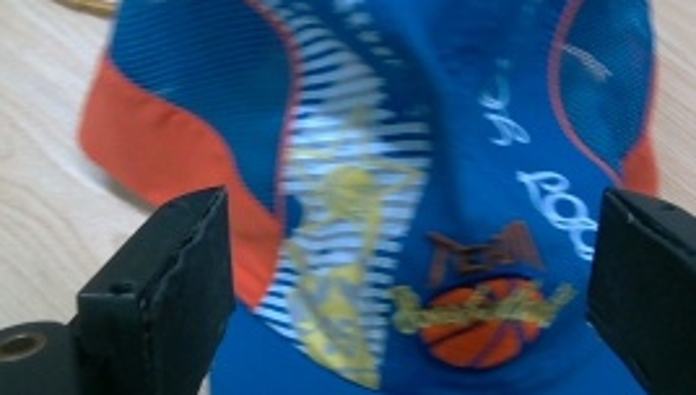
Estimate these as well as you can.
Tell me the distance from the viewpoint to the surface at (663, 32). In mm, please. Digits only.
249

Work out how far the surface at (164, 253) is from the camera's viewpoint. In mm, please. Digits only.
77

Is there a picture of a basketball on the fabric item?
Yes, there is an orange basketball on it.

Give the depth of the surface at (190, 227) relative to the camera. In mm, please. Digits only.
84

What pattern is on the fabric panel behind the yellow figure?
It has blue and white stripes.

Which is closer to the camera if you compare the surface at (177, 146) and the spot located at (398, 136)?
spot located at (398, 136)

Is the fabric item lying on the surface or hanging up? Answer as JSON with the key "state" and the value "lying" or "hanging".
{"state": "lying"}

